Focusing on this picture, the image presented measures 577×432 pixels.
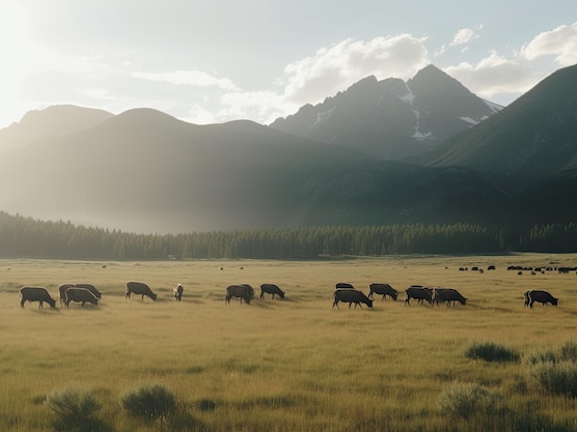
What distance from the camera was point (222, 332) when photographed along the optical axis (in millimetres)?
25186

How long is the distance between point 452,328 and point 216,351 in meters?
14.2

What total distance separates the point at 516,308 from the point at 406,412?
98.1 ft

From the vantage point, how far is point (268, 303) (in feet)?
137

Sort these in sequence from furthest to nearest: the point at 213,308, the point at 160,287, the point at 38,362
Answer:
1. the point at 160,287
2. the point at 213,308
3. the point at 38,362

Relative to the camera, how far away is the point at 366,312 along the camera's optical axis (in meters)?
34.4

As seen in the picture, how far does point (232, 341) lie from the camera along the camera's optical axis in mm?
21161

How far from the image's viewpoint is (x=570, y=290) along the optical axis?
4734 centimetres

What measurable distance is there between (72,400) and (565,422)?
10.9 metres

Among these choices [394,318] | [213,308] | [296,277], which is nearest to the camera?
[394,318]

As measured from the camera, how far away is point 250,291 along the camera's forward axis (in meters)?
42.6

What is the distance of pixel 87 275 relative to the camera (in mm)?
68632

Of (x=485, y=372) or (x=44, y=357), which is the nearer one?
(x=485, y=372)

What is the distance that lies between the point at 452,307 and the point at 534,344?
19.1 m

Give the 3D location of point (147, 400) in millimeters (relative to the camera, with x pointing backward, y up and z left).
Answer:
(-11137, -4347, 3304)

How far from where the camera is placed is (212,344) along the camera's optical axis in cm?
2018

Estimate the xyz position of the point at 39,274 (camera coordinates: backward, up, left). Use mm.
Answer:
(-68066, -8360, 35616)

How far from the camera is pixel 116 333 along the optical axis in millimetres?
24358

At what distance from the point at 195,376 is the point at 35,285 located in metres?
42.5

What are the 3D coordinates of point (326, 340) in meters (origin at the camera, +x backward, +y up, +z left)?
(-21.17, -5.59, -1.70)

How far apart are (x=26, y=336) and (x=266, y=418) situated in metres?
17.3

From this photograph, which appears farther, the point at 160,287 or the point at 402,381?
the point at 160,287

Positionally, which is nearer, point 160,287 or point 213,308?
point 213,308
